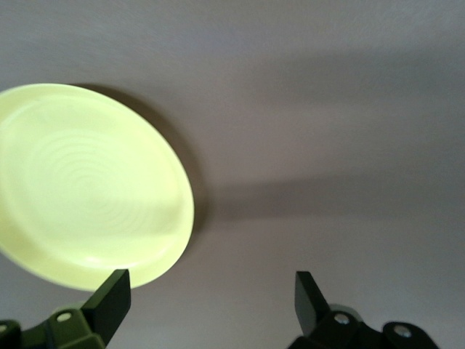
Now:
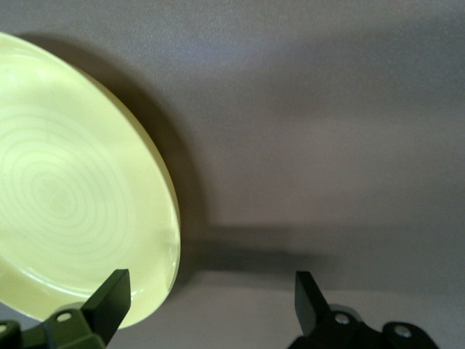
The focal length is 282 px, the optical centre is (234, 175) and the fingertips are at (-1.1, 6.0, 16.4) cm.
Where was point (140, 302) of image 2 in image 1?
[161, 261]
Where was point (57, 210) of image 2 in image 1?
[92, 202]
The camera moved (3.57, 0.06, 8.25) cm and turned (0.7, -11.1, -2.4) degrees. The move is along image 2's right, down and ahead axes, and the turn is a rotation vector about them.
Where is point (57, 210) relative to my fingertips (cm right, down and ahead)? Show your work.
In image 1: (92, 202)
Lens distortion: small
Corrected for the turn = (92, 202) rotated by (-0.7, 11.1, 2.4) degrees = (154, 199)
Disparity in x = 154 - 57 = 97 px
Pixels from centre = 154 - 234 = -80 px
Depth = (focal length * move right - pixels from centre * move ahead) / disparity = (282 * 3.57 - (-80) * 8.25) / 97 = (1006.74 - (-660)) / 97 = 1666.74 / 97 = 17.2 cm
Right of the camera = (x - centre x) * depth / focal length = (57 - 234) * 17.2 / 282 = -10.8 cm
Down from the camera = (y - centre y) * depth / focal length = (210 - 175) * 17.2 / 282 = 2.1 cm
From the fingertips = (right, down, depth) - fingertips = (-10.8, 2.1, 17.2) - (-1.1, 6.0, 16.4) = (-9.7, -3.9, 0.8) cm
Between the fingers? no
